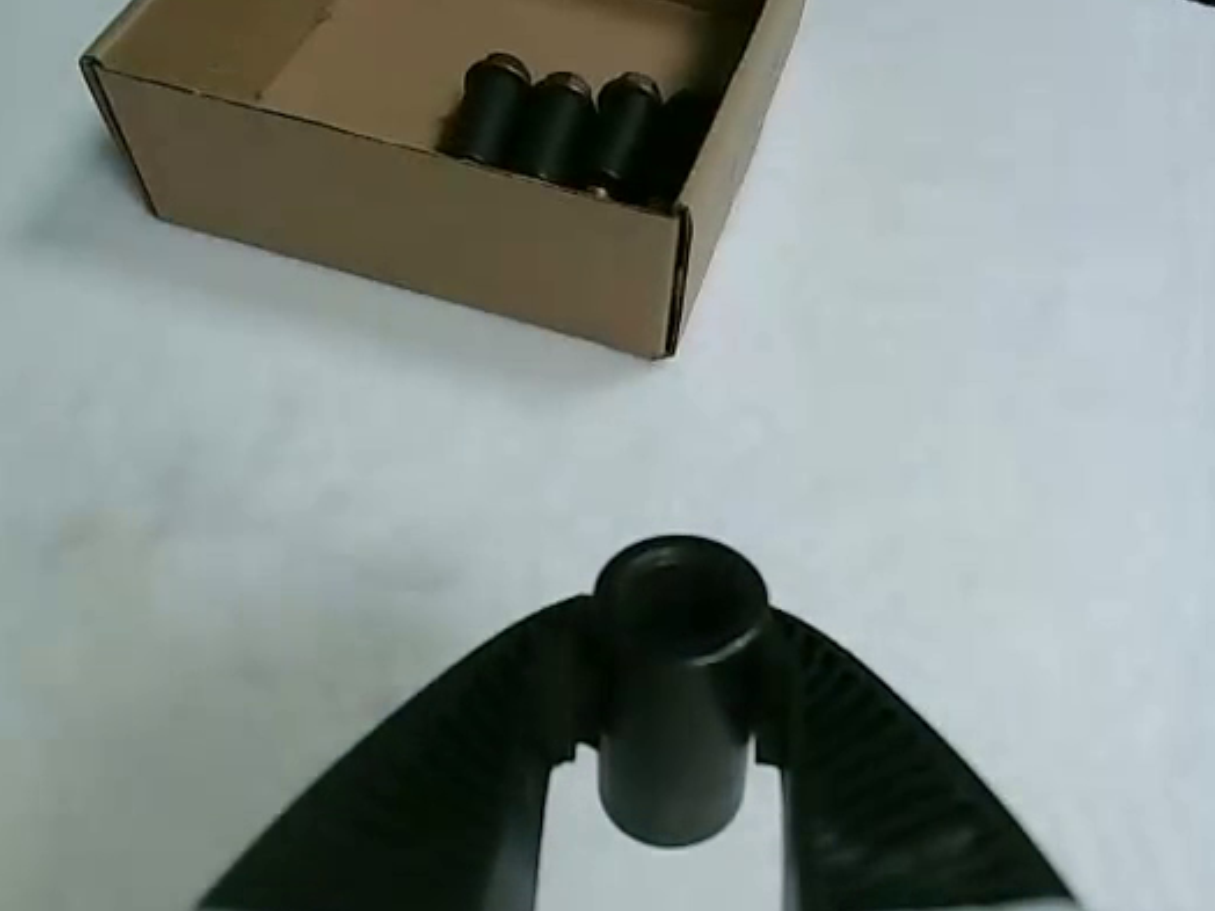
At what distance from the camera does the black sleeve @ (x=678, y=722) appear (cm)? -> 12.0 cm
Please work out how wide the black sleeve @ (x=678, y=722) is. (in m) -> 0.017 m
